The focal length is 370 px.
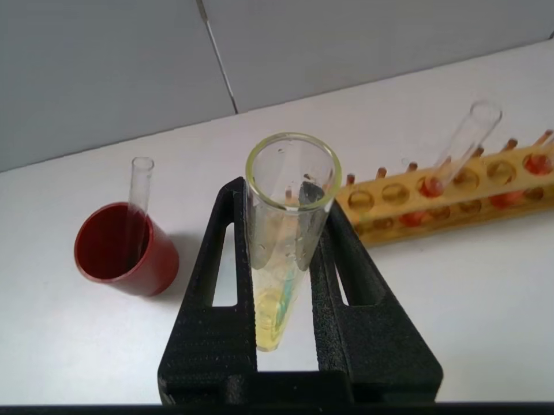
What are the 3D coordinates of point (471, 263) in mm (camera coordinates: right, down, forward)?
(194, 56, 390)

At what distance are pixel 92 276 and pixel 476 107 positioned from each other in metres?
0.338

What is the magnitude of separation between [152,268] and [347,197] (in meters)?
0.195

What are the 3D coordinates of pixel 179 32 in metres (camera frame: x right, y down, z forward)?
(-0.101, -0.179, 0.370)

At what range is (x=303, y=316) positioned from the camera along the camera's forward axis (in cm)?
38.5

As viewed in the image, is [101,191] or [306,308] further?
[101,191]

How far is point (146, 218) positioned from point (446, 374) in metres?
0.311

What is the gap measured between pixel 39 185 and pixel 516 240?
0.590m

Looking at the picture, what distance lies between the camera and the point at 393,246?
406 millimetres

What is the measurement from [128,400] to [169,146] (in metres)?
0.310

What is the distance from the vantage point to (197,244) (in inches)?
17.00

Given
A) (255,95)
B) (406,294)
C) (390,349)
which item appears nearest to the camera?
(390,349)

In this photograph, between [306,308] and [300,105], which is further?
[300,105]

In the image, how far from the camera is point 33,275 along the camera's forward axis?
1.439ft

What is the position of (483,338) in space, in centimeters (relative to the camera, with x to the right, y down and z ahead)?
(18.9, 12.0, 35.9)

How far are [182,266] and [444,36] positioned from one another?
1.336ft

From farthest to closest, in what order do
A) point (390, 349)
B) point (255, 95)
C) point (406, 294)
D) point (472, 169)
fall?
point (255, 95), point (406, 294), point (472, 169), point (390, 349)

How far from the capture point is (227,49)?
0.404 meters

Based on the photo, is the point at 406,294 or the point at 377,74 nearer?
the point at 406,294

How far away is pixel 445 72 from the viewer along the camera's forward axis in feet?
1.618

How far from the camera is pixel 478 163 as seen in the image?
33.8 cm

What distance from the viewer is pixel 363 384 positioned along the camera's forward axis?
0.068m

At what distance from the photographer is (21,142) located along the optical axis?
1.543ft
